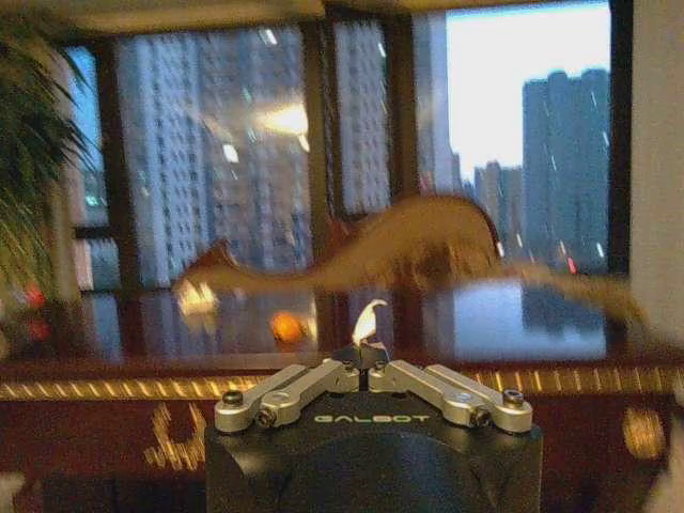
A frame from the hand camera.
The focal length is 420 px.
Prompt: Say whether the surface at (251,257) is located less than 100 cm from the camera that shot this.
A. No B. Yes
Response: A.

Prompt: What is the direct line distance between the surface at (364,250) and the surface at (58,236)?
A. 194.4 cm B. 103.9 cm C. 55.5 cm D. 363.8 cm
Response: A.

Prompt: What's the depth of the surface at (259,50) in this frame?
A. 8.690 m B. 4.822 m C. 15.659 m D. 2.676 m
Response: D.

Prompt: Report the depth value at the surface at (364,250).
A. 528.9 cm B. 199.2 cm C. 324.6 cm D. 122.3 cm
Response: B.

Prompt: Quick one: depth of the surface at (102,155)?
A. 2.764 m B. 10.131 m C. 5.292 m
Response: A.

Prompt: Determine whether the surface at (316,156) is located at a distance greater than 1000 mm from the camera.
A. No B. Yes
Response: B.

